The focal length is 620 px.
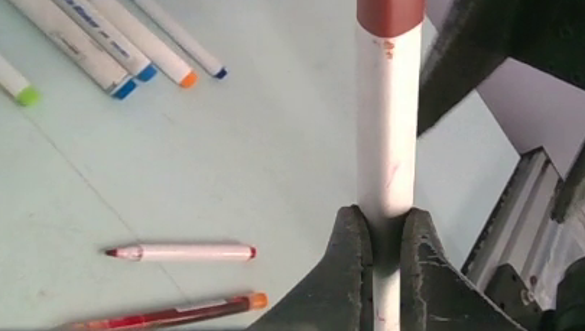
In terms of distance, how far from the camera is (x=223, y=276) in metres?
0.369

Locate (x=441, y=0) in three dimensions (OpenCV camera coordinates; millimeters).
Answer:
(167, -185, 676)

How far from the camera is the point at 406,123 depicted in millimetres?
123

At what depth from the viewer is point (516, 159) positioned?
2.174ft

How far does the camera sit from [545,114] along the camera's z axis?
68.2cm

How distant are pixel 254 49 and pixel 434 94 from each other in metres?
0.293

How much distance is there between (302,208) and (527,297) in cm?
25.1

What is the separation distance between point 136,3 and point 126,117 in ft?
0.266

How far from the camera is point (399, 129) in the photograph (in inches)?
4.86

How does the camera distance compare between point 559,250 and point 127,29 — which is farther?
point 559,250

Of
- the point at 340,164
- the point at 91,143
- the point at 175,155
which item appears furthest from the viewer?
the point at 340,164

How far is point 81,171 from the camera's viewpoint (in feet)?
1.120

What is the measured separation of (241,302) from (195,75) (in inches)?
5.60

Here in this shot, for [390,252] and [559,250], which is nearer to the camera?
[390,252]

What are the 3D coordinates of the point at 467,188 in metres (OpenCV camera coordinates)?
(0.167, 0.022, 0.574)

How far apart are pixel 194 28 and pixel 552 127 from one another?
17.68 inches

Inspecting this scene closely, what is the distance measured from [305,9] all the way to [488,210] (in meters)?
0.259

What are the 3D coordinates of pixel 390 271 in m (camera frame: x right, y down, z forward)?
(0.023, 0.024, 0.140)

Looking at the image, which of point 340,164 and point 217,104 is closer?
point 217,104

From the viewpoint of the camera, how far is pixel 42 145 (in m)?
0.334

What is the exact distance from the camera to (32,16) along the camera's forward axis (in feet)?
1.149

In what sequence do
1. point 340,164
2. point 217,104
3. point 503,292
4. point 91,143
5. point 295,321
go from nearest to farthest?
point 295,321 → point 91,143 → point 217,104 → point 340,164 → point 503,292

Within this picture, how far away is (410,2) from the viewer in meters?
0.108
